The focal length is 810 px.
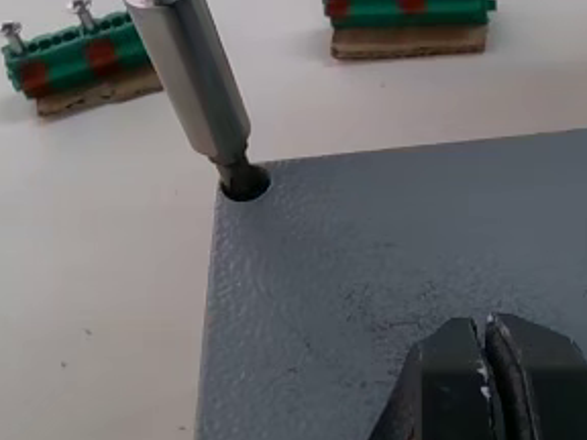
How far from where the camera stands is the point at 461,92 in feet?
0.68

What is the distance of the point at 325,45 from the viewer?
22.8 cm

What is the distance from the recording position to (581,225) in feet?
0.38

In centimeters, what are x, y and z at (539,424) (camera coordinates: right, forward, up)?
(2.2, 7.0, -1.9)

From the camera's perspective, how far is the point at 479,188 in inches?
4.82

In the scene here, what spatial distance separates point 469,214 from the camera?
11.9 cm

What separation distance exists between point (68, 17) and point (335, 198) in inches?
6.26

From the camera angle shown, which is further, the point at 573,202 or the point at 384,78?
the point at 384,78

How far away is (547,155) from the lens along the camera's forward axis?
0.12 meters

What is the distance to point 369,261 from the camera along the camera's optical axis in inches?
4.60

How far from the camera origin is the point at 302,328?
0.364ft

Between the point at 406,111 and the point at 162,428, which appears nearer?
the point at 162,428

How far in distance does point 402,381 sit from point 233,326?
3.5cm

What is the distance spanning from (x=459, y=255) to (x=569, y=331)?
20mm

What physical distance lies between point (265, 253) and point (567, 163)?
0.162 feet

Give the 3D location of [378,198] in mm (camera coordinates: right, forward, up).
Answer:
(13, 124, 3)

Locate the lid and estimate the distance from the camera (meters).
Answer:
(496, 247), 0.115 meters

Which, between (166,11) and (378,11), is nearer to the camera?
(166,11)
